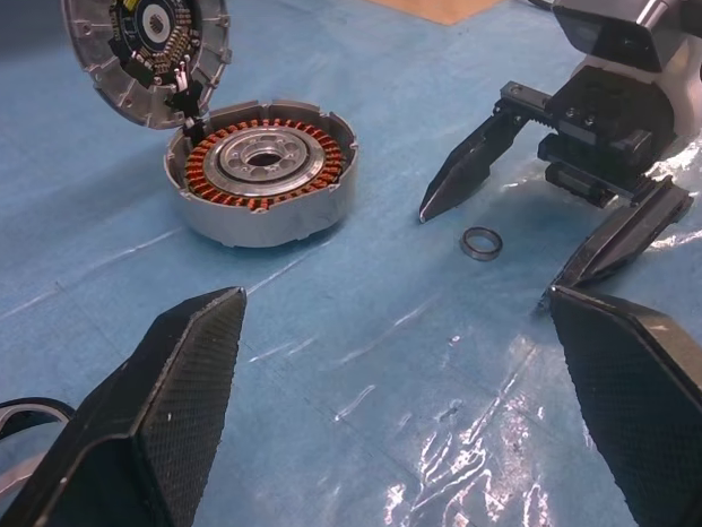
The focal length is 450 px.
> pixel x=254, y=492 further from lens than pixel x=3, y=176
No.
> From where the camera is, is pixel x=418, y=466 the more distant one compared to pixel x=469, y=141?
No.
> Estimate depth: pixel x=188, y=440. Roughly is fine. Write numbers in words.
Seven centimetres.
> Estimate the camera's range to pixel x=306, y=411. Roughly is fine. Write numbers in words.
Sixteen centimetres.
